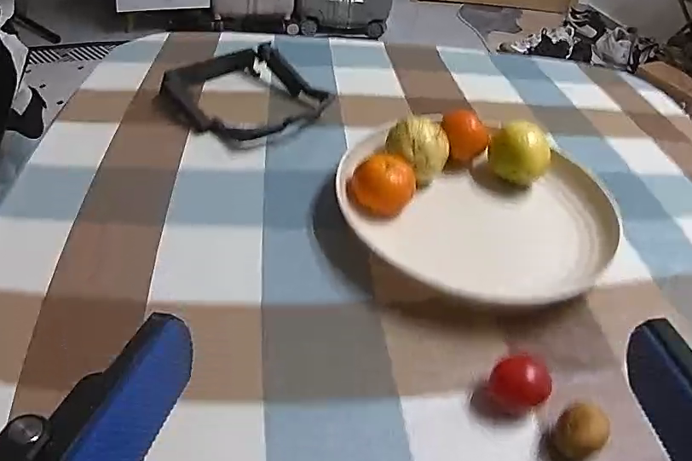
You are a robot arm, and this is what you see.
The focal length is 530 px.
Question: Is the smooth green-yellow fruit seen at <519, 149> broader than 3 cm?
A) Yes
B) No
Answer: A) Yes

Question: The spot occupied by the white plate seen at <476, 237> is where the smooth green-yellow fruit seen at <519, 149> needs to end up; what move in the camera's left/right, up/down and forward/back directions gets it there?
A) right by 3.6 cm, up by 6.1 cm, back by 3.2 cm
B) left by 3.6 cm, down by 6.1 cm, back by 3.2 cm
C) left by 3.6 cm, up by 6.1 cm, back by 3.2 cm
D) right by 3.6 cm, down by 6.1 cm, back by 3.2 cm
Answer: B) left by 3.6 cm, down by 6.1 cm, back by 3.2 cm

